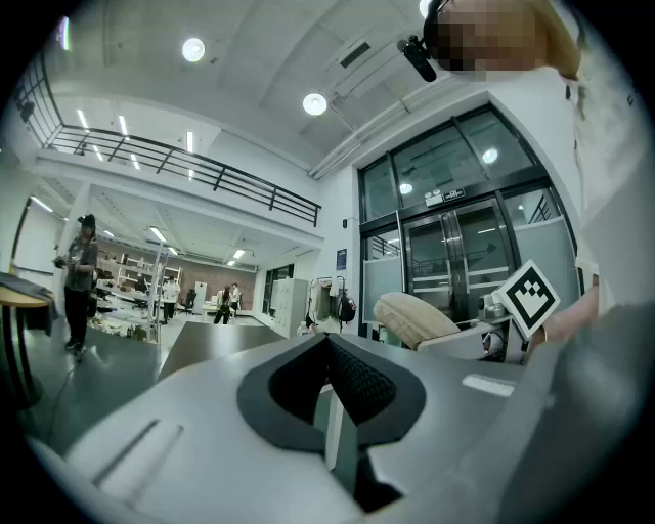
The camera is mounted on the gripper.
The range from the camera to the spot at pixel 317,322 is 3.3 metres.
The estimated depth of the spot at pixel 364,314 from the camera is 3.0 metres.
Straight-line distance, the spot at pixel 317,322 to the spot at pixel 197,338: 2.7 metres.
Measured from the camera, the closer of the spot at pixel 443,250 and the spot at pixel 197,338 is the spot at pixel 197,338.
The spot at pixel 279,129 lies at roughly 3.5 metres from the camera.
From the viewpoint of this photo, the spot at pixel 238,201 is 2.7 metres away.
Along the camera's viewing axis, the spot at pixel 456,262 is 1.9 metres out.
